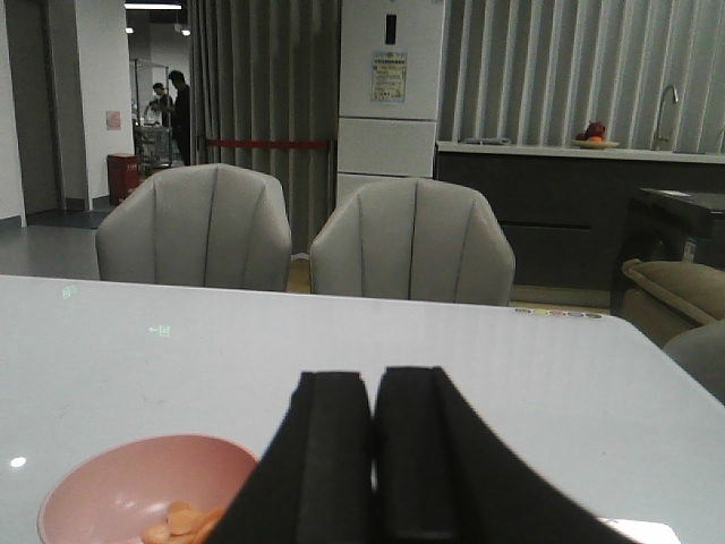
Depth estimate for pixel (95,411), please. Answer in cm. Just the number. 55.2
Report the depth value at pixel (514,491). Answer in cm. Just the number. 7.5
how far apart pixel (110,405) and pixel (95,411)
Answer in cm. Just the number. 1.6
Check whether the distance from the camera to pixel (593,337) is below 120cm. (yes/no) yes
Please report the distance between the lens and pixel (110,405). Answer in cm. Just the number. 56.6
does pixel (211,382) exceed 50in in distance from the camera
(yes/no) no
